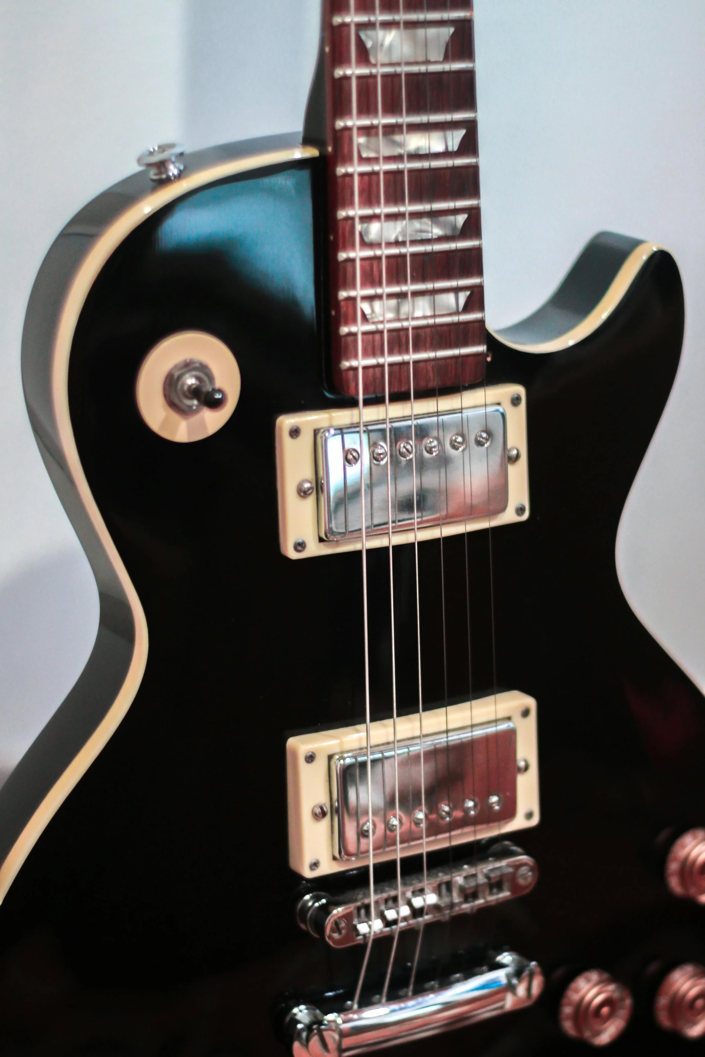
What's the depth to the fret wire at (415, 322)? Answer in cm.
The estimated depth of the fret wire at (415, 322) from the camera is 60.7 cm.
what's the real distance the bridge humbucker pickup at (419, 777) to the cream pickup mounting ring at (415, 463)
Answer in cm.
Taking depth into account, the bridge humbucker pickup at (419, 777) and the cream pickup mounting ring at (415, 463) are 10.8 cm apart.
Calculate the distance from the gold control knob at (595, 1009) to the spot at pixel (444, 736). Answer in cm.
The straight-line distance between the gold control knob at (595, 1009) and the spot at pixel (444, 736) is 12.2 cm.
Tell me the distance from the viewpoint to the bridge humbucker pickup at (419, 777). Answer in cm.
The distance from the camera to the bridge humbucker pickup at (419, 777) is 62.2 cm.
